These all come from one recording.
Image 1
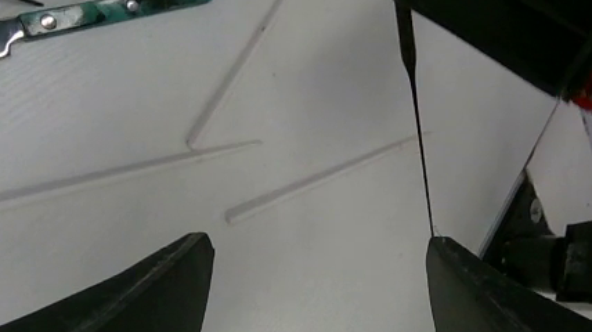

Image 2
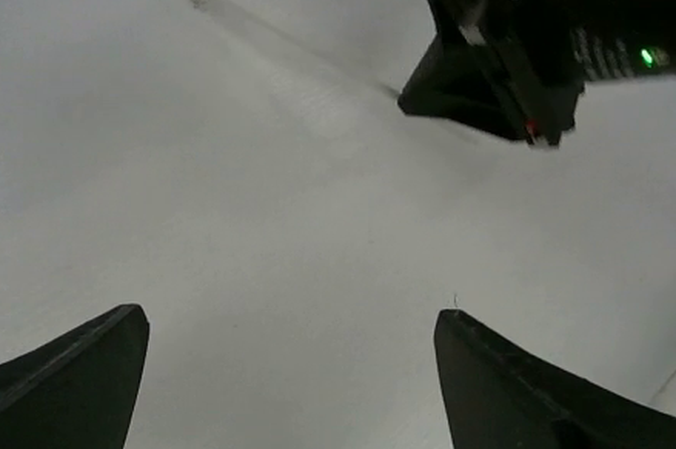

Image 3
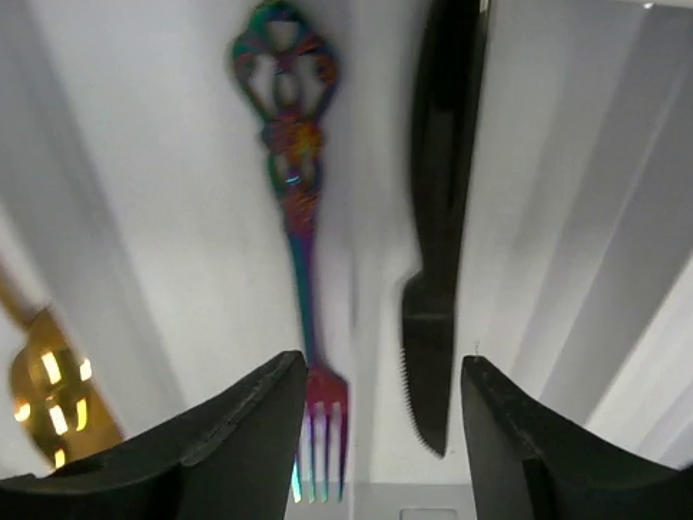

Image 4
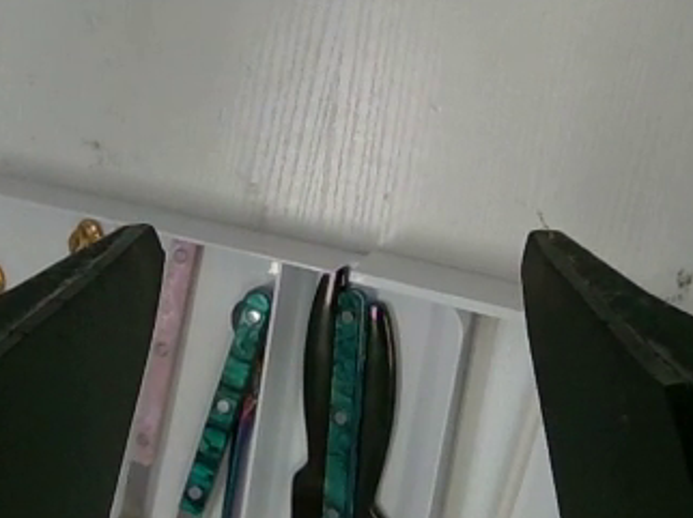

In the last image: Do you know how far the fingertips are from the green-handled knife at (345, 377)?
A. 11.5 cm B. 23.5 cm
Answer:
B.
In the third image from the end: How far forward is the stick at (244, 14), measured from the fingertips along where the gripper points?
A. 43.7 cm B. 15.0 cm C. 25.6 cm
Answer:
C.
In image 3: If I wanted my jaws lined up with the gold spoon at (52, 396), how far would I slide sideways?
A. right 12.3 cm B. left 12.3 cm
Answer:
B.
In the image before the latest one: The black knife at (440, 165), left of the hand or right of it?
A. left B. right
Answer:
B.
